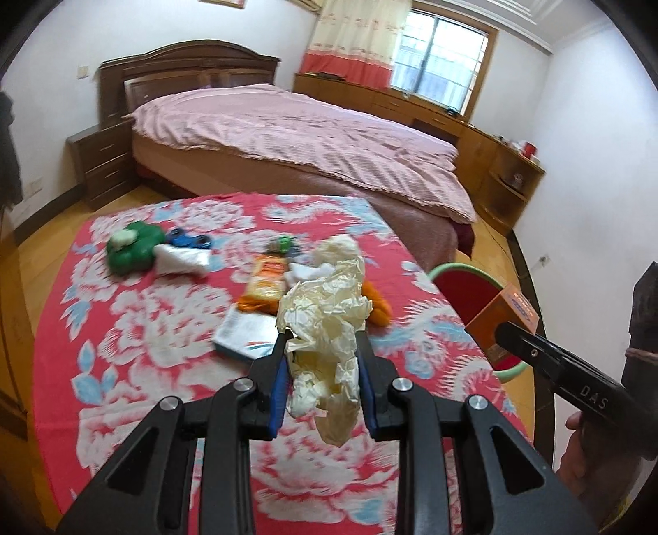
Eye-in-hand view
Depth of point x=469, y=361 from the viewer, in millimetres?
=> About 265 millimetres from the camera.
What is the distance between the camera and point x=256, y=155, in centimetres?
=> Roughly 87.6 centimetres.
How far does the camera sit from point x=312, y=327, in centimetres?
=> Looks like 10.1 centimetres.
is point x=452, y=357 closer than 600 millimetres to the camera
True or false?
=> True.
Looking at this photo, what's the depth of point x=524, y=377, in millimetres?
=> Depth: 900 millimetres.
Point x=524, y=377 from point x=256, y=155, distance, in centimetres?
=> roughly 160.8 centimetres
